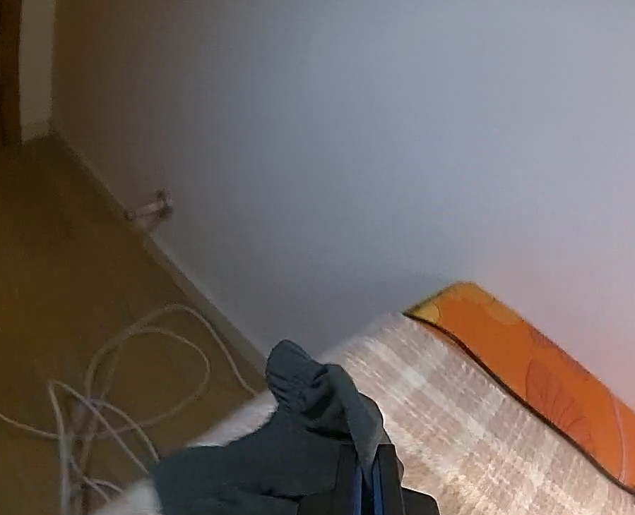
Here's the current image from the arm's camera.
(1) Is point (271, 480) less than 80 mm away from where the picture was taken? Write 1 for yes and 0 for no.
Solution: 0
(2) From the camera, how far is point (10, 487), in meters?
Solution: 0.412 m from the camera.
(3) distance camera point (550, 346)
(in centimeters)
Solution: It's about 30.2 cm away.
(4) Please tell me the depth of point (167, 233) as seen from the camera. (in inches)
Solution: That's 29.6 in.
